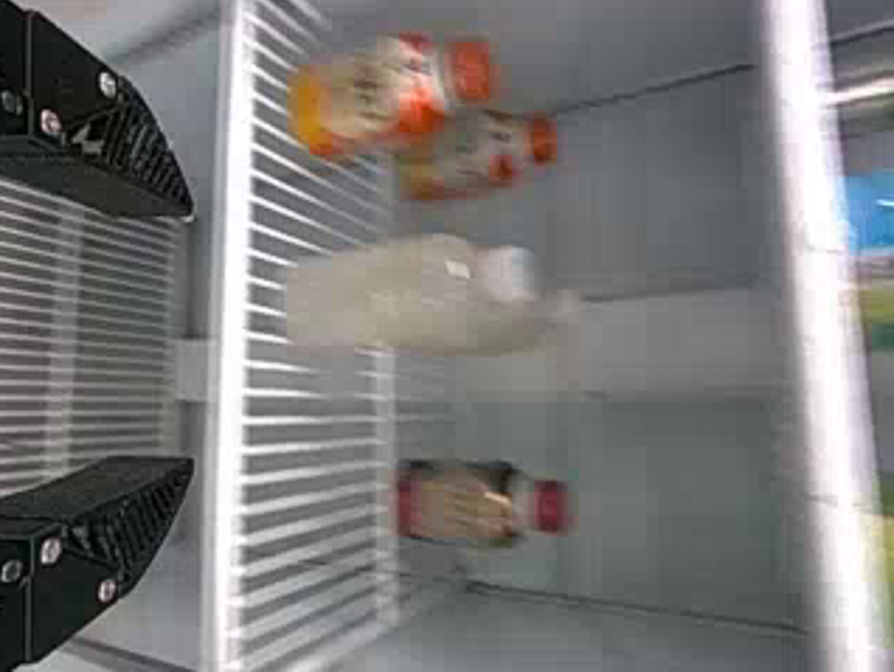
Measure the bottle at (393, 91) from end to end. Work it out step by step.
True span: about 13.1 cm
Edges: (294, 128), (486, 57)
Apparent span = sqrt((486 - 294)^2 + (128 - 57)^2) = 205 px
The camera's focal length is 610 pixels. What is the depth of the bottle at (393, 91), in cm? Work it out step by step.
Depth = focal length * true span / apparent span = 610 * 13.1 / 205 = 39.0 cm
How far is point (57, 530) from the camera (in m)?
0.119
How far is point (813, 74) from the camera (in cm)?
22.0
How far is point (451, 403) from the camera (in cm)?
62.5
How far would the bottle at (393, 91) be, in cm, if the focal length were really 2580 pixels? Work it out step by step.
Depth = focal length * true span / apparent span = 2580 * 13.1 / 205 = 164.9 cm
